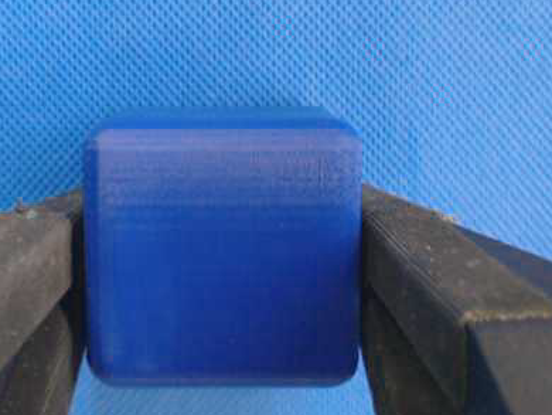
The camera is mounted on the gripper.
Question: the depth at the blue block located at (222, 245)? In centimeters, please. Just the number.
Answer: 13.3

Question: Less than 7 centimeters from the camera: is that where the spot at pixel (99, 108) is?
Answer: no

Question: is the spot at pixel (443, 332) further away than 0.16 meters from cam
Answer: no

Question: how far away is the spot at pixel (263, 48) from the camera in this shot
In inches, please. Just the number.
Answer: 6.7

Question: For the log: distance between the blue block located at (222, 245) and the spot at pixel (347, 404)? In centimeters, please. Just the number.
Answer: 6.8

